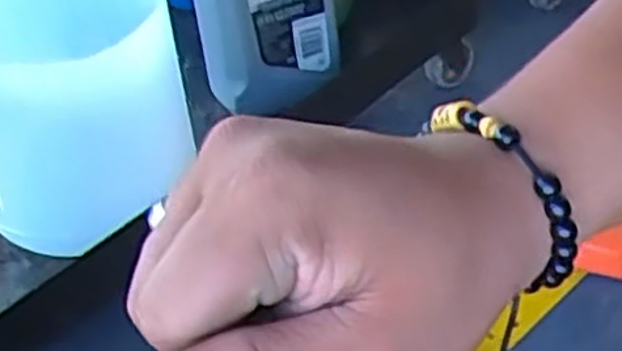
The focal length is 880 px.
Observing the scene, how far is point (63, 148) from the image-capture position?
577 mm

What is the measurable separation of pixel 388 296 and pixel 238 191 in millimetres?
43

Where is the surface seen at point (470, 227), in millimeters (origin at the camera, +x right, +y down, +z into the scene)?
(40, 13, 222)

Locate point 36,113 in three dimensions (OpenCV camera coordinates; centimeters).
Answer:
(-17.2, -3.9, 55.4)

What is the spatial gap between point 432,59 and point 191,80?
0.224 metres

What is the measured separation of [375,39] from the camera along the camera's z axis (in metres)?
0.766

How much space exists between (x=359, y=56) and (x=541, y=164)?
52.2 cm

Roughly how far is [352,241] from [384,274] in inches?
0.42

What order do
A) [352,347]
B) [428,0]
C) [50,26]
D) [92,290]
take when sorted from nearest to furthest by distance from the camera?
[352,347] < [92,290] < [50,26] < [428,0]

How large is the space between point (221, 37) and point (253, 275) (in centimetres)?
49.2

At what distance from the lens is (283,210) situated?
8.32 inches

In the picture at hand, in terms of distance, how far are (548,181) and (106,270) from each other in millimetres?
377

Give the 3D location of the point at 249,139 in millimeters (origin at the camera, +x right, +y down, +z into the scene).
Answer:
(-16, -9, 228)

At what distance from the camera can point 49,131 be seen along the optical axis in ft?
1.853

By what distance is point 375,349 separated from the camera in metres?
0.209

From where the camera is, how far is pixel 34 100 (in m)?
0.545

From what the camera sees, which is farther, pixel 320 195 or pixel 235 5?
pixel 235 5

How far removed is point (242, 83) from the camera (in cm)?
70.7

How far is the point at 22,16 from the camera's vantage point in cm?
64.0

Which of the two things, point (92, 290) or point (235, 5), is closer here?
point (92, 290)

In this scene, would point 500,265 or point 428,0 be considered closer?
point 500,265

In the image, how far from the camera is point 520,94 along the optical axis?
0.878 ft

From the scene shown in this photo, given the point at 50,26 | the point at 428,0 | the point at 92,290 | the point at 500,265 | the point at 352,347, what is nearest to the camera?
the point at 352,347
